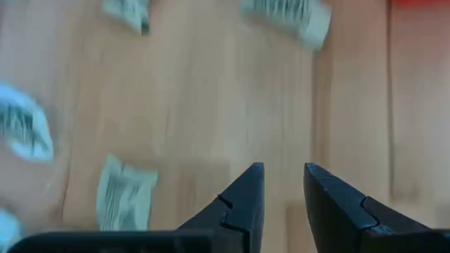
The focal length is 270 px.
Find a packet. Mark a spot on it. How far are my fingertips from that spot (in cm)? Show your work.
Where the fingertips would meet: at (290, 178), depth ≈ 10.9 cm
Packet: at (124, 190), depth ≈ 14.1 cm
Forward = object depth - fingertip depth = 14.1 - 10.9 = 3.2 cm
Right of the fingertips ≈ -8.3 cm
Down from the fingertips ≈ 1.2 cm
Total distance = √(forward² + right² + down²) = √(3.2² + (-8.3)² + 1.2²) = 9.0 cm
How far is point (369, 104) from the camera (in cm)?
14.8
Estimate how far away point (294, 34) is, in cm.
15.2
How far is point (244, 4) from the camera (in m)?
0.153
